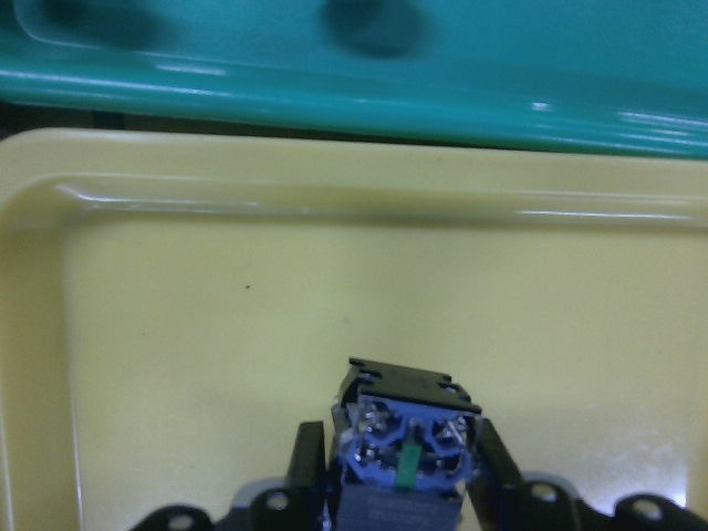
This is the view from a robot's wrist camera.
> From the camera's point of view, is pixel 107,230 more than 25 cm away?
No.
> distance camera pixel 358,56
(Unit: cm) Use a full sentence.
Pixel 358,56 sits 18.2 cm from the camera.
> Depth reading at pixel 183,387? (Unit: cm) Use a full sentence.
Relative to the camera, pixel 183,387 sits at a depth of 19.5 cm.
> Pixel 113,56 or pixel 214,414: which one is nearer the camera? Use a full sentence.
The nearer to the camera, of pixel 113,56 and pixel 214,414, is pixel 113,56.
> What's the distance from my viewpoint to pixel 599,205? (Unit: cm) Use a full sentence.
Pixel 599,205 has a depth from the camera of 18.9 cm.
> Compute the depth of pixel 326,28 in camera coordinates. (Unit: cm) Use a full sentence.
In camera coordinates, pixel 326,28 has a depth of 17.9 cm.
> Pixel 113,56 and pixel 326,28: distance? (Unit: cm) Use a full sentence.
Measured point to point, pixel 113,56 and pixel 326,28 are 7.2 cm apart.
